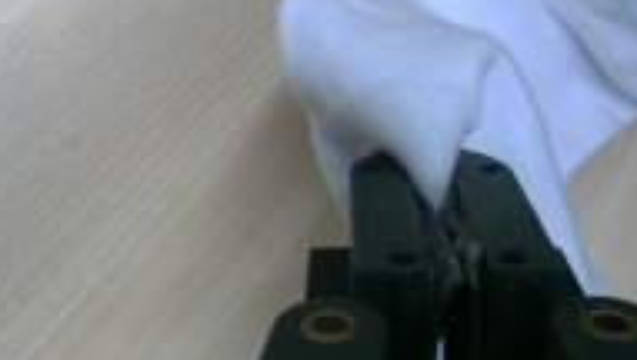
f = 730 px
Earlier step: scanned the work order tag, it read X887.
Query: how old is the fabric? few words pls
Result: can't tell from the photo
Query: The surface at column 5, row 271 or the spot located at column 528, row 8: which one is nearer the camera?
Result: surface at column 5, row 271
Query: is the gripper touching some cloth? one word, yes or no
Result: yes
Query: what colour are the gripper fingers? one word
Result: black
Query: Of the surface at column 271, row 28 and the surface at column 365, row 241, which lies nearer to the camera?
Result: surface at column 365, row 241
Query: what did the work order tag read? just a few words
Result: it read X887
Query: Kindly provide the distance between the spot located at column 528, row 8 and the surface at column 228, row 61. Measure in inches. Leave out the unit.
Result: 3.7
